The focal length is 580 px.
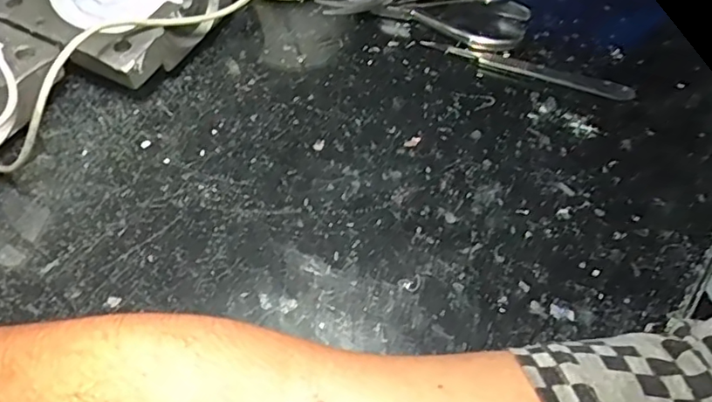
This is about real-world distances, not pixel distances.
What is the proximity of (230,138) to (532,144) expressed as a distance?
18.1cm

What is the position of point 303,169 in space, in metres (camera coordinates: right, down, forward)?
(-0.031, -0.018, 0.336)

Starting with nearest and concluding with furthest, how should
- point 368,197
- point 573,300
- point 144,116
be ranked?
1. point 573,300
2. point 368,197
3. point 144,116

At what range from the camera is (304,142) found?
1.143 ft

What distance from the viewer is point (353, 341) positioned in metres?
0.281

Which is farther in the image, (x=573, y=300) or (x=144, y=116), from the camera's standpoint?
(x=144, y=116)

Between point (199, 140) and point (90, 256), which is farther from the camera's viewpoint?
point (199, 140)

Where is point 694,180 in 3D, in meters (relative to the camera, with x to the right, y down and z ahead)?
(0.190, -0.012, 0.326)

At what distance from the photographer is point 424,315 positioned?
28.6 cm

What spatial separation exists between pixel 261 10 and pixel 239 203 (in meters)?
0.174

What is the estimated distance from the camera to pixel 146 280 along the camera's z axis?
29.9 centimetres

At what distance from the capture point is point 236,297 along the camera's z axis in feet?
0.959

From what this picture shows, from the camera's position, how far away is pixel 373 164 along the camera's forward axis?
0.338 m

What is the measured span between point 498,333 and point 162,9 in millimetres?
274

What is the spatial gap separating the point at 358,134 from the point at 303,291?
0.106 m

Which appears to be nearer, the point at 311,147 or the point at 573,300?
the point at 573,300

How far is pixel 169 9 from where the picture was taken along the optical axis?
35.9 cm

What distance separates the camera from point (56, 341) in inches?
7.81

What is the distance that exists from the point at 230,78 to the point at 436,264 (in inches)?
7.28

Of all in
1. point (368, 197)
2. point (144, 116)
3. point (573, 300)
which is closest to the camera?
point (573, 300)

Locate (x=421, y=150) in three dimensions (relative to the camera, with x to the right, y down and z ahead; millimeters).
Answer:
(39, -30, 342)

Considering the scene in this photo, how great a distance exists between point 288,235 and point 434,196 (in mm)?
84

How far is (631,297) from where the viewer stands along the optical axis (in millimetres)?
290
